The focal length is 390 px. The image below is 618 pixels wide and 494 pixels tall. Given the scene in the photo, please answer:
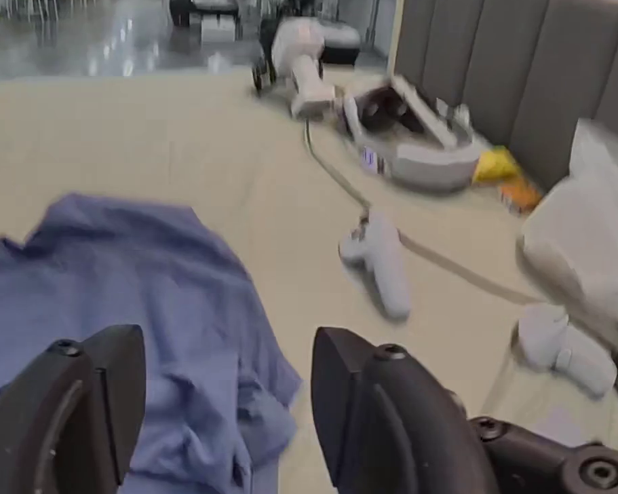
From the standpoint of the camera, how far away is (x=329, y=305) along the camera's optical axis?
1.244 ft

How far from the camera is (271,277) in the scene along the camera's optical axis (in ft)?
1.293

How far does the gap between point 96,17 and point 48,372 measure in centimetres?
497.1

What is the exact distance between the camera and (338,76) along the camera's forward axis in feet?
3.065

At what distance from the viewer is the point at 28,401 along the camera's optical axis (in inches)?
2.38

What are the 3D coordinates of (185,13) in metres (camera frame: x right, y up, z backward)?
(-1.158, 2.268, -3.129)

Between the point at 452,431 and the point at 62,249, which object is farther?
the point at 62,249

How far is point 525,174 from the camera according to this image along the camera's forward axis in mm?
621

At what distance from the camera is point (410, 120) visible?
2.309 feet

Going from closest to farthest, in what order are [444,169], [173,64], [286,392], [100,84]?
[286,392] → [444,169] → [100,84] → [173,64]

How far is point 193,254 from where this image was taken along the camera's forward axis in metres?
0.379

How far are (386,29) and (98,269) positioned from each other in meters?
3.269

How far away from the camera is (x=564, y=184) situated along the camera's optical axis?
1.603ft

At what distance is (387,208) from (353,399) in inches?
17.26

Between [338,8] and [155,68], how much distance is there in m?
2.499

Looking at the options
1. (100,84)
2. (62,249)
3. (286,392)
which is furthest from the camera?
(100,84)

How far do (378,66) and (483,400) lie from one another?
9.738ft

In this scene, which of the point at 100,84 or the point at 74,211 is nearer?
the point at 74,211

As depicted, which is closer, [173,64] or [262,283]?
[262,283]

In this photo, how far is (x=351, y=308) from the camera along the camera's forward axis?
38.1cm

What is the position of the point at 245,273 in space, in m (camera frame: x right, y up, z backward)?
(-0.062, -0.027, -0.378)

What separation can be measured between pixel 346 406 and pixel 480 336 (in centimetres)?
32.8

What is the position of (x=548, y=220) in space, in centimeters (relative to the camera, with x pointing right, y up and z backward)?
(32.4, 1.9, -46.5)
